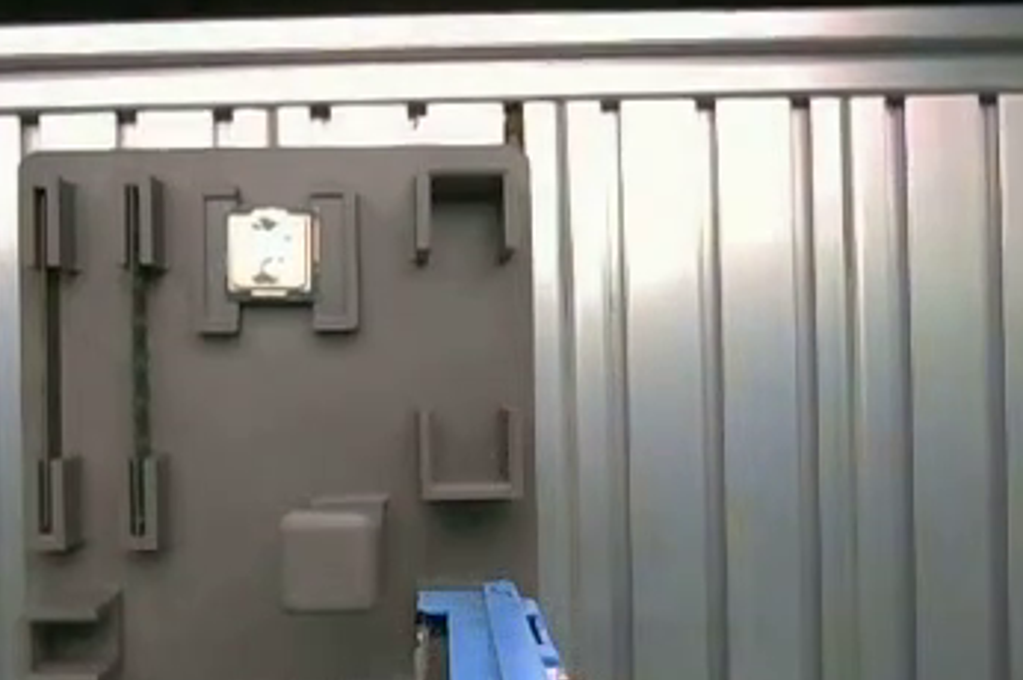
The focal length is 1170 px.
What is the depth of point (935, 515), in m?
0.484
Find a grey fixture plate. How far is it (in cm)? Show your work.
Position in the image: (282, 418)
Edge pixels: (27, 420), (530, 412)
Apparent size = √((530 - 27)² + (420 - 412)²) = 503 px
True size ≈ 20.0 cm
Depth = focal length × true size / apparent size = 1170 × 20.0 / 503 = 46.5 cm
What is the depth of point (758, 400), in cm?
48.2
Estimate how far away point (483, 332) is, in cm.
47.3
